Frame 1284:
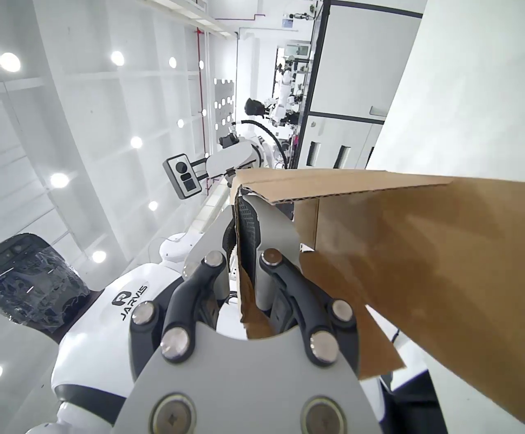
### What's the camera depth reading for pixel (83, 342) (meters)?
0.32

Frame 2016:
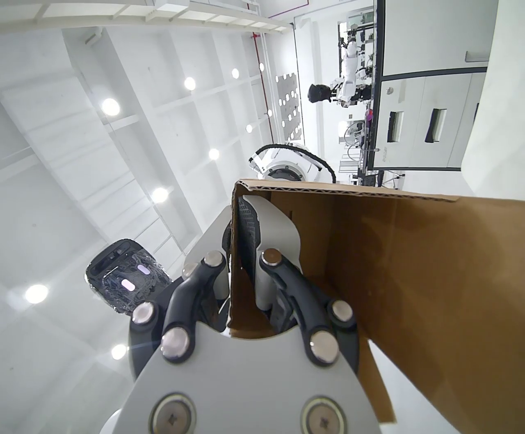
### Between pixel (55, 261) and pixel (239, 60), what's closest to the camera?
pixel (55, 261)

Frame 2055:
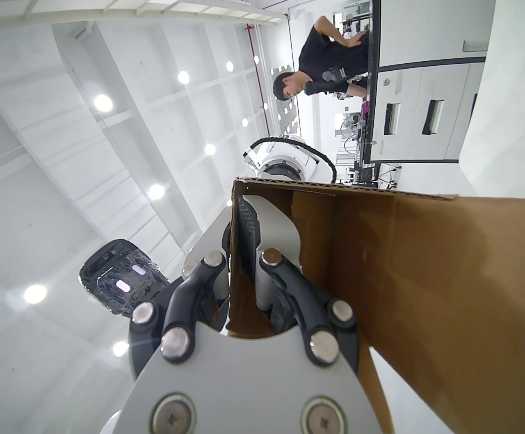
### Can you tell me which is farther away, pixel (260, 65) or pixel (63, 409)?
pixel (260, 65)

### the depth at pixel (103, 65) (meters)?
3.84

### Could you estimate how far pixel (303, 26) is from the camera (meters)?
5.59

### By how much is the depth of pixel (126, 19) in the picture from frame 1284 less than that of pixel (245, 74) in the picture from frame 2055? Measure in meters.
2.08

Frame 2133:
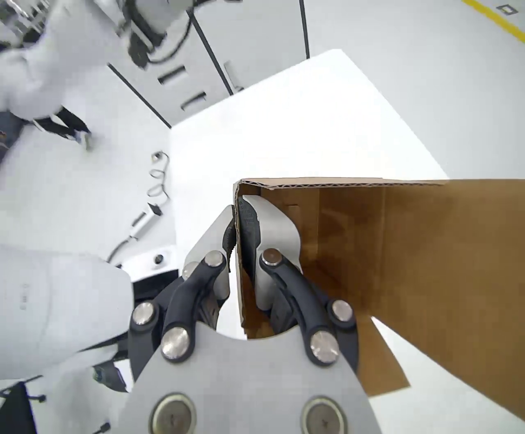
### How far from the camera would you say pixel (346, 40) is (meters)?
1.49

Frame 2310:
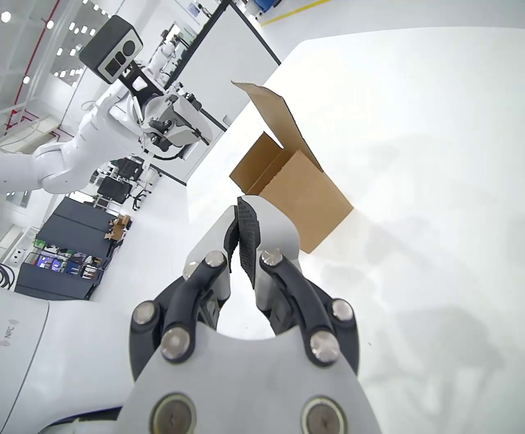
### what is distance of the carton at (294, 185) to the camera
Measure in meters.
0.19

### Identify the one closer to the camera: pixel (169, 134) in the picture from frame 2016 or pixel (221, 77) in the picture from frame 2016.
pixel (169, 134) in the picture from frame 2016

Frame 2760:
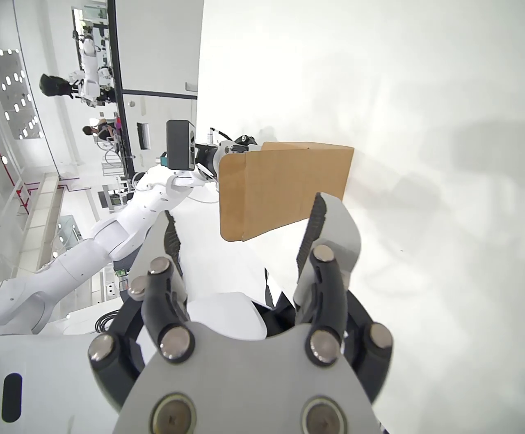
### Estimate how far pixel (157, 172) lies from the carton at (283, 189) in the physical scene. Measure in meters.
0.33

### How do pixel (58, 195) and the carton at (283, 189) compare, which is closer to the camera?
carton at (283, 189)

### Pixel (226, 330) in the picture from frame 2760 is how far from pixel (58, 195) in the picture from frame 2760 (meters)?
7.27

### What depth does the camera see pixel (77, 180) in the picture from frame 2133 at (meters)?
1.86

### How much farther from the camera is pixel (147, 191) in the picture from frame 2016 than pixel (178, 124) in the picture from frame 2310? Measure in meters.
4.27

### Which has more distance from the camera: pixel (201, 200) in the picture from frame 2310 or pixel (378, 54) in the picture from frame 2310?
pixel (201, 200) in the picture from frame 2310

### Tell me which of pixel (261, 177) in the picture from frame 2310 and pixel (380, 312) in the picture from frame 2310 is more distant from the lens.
pixel (261, 177) in the picture from frame 2310

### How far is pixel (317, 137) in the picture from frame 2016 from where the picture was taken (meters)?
6.48

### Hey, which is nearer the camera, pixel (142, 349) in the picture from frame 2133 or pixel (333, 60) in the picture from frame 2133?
pixel (142, 349) in the picture from frame 2133

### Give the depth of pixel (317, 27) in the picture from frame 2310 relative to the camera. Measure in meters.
2.11

